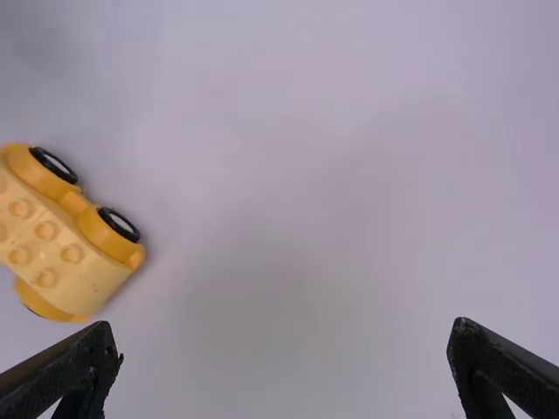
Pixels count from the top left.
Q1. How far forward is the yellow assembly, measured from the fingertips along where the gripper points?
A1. About 7.0 centimetres along the axis.

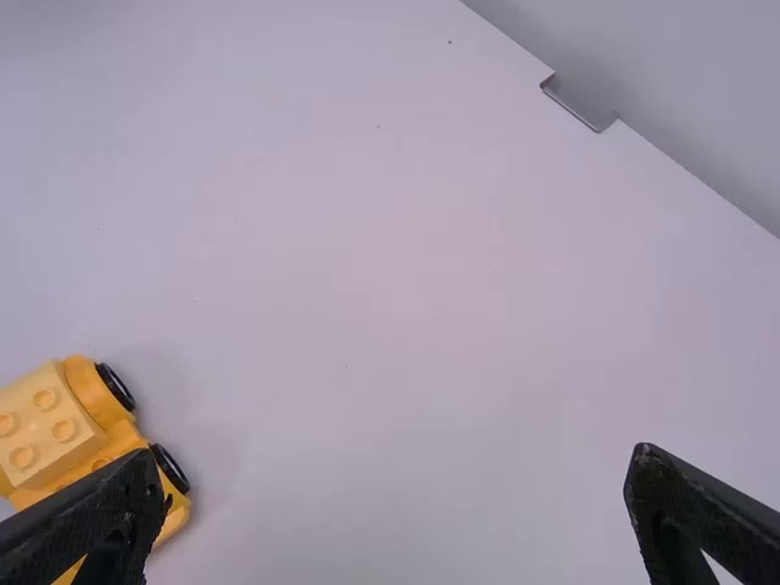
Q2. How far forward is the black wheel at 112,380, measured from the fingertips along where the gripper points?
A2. About 10.5 centimetres along the axis.

